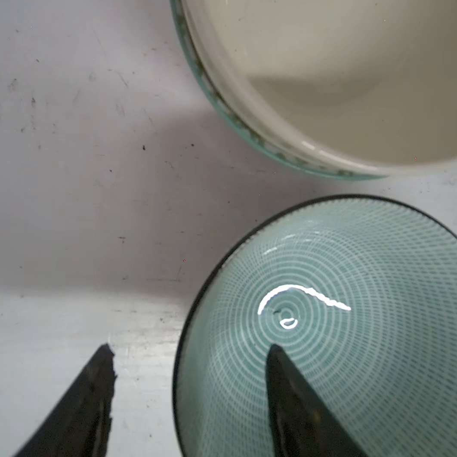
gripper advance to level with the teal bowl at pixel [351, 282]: 3.8 centimeters.
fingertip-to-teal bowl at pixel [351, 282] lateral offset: 7.5 centimeters to the right.
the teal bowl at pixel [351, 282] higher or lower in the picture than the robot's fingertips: Higher.
